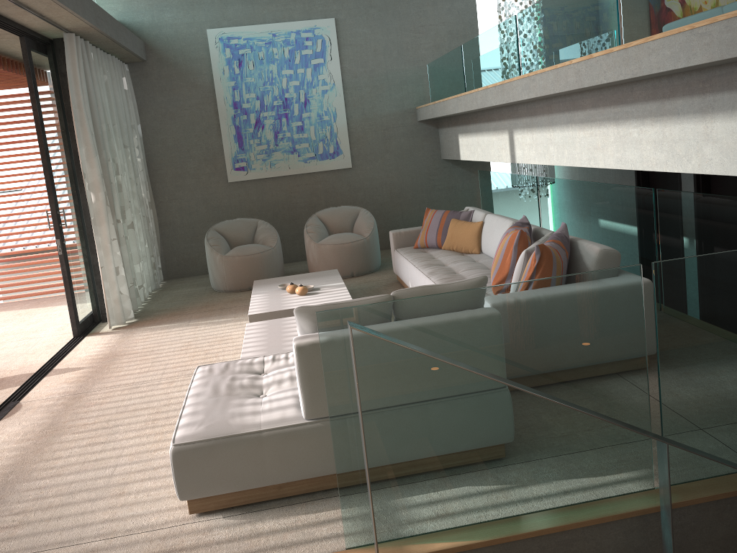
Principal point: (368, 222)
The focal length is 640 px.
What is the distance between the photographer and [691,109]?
3561 millimetres

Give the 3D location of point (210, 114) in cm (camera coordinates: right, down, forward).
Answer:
(-214, -147, 863)

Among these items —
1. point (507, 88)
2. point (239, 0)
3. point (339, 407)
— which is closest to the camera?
point (339, 407)

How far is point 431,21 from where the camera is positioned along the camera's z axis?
890cm

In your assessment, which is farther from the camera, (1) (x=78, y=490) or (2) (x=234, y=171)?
(2) (x=234, y=171)

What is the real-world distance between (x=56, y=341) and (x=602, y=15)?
5678mm

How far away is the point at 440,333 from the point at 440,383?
0.20 meters

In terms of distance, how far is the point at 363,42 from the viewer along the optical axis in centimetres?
880

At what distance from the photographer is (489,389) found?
8.35 ft

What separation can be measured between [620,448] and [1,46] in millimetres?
6691

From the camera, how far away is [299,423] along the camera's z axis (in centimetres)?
288

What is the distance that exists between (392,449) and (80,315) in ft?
16.4

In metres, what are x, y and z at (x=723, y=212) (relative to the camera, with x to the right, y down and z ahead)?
(2.32, -0.07, 4.16)

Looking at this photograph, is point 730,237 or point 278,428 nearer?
point 278,428

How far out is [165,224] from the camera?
8707mm

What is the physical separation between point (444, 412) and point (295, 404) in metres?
0.84

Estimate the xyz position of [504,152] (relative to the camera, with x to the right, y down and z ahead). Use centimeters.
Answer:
(141, -73, 657)

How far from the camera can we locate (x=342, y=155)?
891 centimetres

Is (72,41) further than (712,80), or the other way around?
(72,41)

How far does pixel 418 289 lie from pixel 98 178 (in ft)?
14.6

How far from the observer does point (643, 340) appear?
262 cm

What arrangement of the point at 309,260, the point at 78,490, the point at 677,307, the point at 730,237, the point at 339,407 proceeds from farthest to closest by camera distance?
the point at 309,260 > the point at 730,237 > the point at 78,490 > the point at 677,307 > the point at 339,407

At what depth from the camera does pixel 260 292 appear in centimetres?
619
